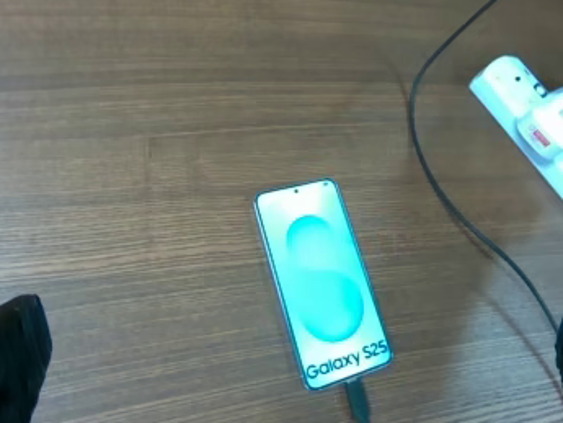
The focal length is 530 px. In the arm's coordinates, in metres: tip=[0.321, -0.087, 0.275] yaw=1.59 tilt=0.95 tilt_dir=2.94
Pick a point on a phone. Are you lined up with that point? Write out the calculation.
Phone: at (343, 348)
Spot straight below the gripper: (176, 378)
Gap right in the picture ≈ 0.115 m
Gap up in the picture ≈ 0.022 m
Picture right, in the arm's axes = (cos(yaw), sin(yaw)) = (cos(1.59), sin(1.59)) = (-0.019, 1.000)
Picture up, in the arm's axes = (-sin(yaw), cos(yaw)) = (-1.000, -0.019)
Move = gap right · picture right + gap up · picture up = 0.115 · (-0.019, 1.000) + 0.022 · (-1.000, -0.019) = (-0.024, 0.115) m
Target = tip + move = (0.321, -0.087) + (-0.024, 0.115) = (0.297, 0.028) m
Distance to move = √((-0.024)² + 0.115²) = 0.117 m
Lined up (within 0.02 m)? 0.117 ≥ 0.02, so no
